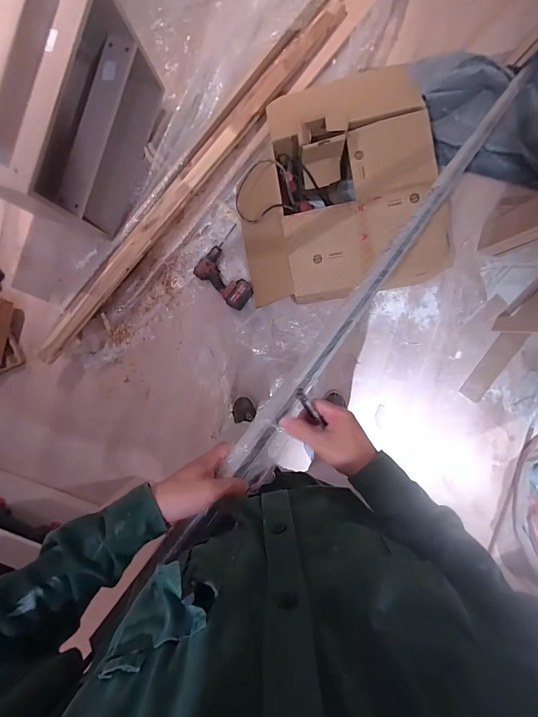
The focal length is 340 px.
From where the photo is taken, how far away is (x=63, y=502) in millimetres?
1347

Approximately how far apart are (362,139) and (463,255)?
53.3 cm

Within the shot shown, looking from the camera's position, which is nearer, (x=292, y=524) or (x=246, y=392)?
(x=292, y=524)

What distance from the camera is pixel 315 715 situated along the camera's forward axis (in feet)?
0.562

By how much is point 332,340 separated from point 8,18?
48.44 inches

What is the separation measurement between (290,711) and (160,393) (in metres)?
1.323

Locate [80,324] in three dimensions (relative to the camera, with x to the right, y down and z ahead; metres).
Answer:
(-0.692, -0.125, 1.248)

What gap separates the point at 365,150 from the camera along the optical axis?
1.044 m

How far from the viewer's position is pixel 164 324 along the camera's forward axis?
1.383m

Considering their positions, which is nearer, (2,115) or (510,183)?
(2,115)

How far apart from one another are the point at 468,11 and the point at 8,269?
6.367 ft

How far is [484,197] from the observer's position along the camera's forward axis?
118.1 centimetres

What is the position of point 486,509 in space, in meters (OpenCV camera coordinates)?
(0.788, 0.549, 1.232)

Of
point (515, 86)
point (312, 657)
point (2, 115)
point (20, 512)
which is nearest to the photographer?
point (312, 657)

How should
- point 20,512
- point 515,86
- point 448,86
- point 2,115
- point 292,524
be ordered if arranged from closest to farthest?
point 292,524 → point 2,115 → point 515,86 → point 448,86 → point 20,512

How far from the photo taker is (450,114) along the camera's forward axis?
1.182m

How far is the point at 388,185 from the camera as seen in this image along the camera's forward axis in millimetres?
1038

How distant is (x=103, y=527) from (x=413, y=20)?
1.747m

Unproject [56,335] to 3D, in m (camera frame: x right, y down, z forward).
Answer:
(-0.784, -0.085, 1.256)

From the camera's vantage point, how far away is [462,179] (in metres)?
1.207

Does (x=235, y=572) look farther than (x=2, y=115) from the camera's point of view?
No

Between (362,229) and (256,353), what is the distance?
579 mm

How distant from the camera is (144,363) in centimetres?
139.8
